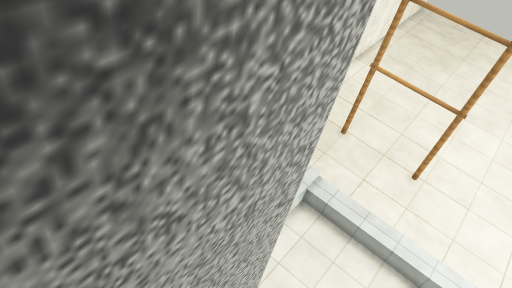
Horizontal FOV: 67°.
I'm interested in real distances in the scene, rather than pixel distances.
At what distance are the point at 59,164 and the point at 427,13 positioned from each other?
3.873 metres

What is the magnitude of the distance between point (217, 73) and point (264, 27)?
0.030 m

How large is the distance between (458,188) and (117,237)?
2.168 m

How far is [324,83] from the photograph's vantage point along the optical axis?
0.274 m

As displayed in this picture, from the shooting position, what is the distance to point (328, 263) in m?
1.457

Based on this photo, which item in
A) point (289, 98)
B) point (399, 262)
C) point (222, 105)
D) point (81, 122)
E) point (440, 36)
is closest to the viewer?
point (81, 122)

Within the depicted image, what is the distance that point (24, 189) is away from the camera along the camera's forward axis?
10.9 cm

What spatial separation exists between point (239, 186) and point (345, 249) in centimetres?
136.2

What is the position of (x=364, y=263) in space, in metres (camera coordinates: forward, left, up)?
(1.483, -0.417, -0.459)

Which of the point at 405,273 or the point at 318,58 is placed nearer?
the point at 318,58

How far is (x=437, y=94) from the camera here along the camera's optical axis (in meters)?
2.585

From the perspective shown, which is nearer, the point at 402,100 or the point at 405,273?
the point at 405,273

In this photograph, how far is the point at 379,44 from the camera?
2915mm

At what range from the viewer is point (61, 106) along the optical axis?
10.3 cm

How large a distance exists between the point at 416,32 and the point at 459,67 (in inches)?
19.01

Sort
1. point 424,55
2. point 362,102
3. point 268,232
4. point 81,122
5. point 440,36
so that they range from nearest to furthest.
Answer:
point 81,122, point 268,232, point 362,102, point 424,55, point 440,36

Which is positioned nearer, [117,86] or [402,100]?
[117,86]

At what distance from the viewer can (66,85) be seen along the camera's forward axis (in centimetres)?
10.0

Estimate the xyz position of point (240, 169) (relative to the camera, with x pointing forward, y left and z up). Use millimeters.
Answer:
(238, 10, -16)

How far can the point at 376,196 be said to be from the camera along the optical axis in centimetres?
188.3

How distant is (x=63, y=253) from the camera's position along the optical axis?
0.141 meters

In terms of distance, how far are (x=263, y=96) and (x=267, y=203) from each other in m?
0.160

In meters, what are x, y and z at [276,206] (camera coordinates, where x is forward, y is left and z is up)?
(0.378, -0.020, -0.061)
